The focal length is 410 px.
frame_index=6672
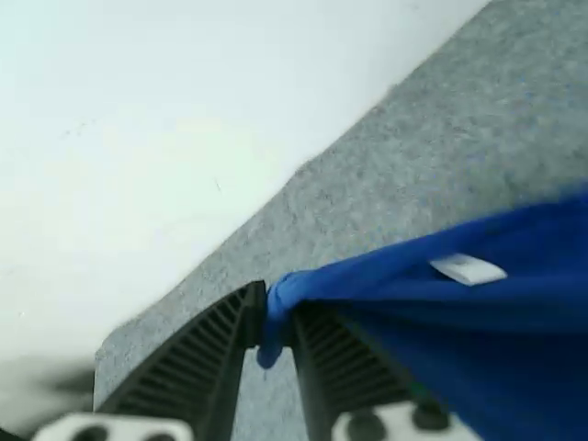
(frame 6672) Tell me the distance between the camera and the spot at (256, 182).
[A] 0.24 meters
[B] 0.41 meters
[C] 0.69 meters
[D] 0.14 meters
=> B
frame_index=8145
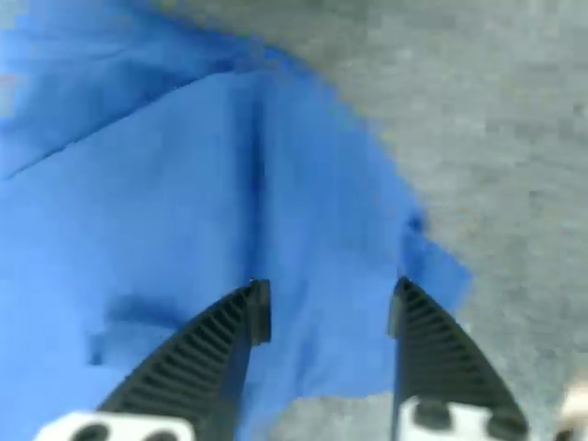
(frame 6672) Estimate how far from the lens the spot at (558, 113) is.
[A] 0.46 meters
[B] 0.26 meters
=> B
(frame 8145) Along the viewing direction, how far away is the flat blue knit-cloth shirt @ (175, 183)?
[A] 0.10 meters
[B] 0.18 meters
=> B
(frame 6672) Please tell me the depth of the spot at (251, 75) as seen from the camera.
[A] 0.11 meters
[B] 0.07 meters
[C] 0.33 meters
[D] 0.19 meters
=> C
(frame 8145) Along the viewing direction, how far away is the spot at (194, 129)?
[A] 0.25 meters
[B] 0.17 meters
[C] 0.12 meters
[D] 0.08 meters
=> B
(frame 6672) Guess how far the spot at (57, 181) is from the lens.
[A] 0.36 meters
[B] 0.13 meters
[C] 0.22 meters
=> A
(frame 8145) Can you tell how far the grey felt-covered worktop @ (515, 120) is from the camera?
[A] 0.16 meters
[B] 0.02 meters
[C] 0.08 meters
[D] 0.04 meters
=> A
